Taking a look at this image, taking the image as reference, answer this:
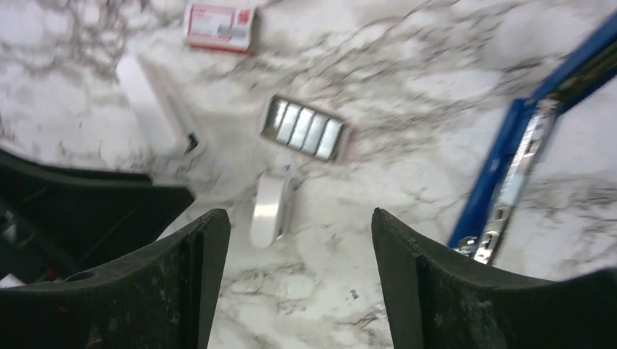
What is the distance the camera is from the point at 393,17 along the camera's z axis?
270mm

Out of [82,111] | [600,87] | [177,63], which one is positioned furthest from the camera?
[82,111]

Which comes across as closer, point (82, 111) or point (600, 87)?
point (600, 87)

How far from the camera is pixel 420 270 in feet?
0.275

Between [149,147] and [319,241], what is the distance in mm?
203

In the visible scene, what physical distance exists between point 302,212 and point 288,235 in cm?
2.7

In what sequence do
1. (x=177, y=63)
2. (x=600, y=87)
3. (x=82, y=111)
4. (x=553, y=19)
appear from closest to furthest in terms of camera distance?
(x=600, y=87), (x=553, y=19), (x=177, y=63), (x=82, y=111)

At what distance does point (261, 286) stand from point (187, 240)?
0.236 m

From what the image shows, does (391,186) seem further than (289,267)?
No

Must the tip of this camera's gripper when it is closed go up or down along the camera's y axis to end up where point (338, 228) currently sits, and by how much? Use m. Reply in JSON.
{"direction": "down", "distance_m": 0.030}

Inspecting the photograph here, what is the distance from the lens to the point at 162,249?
0.095 m

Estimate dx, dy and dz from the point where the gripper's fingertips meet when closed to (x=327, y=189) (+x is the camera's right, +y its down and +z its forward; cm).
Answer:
(2.1, -0.7, 14.7)

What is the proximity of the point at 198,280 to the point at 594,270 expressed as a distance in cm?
31.4

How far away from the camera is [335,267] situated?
303mm

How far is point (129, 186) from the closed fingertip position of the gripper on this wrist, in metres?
0.114

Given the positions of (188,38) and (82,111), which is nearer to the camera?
(188,38)

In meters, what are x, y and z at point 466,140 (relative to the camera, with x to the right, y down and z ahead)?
(0.133, -0.030, 0.268)

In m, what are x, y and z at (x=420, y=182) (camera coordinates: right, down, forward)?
(0.097, 0.006, 0.279)

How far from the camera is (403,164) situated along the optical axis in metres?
0.280

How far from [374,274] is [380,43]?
0.209 metres

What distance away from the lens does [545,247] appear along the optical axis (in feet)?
0.865

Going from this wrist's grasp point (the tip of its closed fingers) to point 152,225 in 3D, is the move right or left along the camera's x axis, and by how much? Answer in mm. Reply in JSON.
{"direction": "left", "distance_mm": 99}

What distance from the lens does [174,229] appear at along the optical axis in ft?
1.096

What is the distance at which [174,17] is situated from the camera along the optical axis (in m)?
0.310

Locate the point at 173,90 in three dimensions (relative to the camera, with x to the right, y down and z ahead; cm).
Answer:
(-13.9, -8.7, 31.8)

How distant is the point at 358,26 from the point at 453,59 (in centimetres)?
8.6

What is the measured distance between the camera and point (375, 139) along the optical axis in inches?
11.14
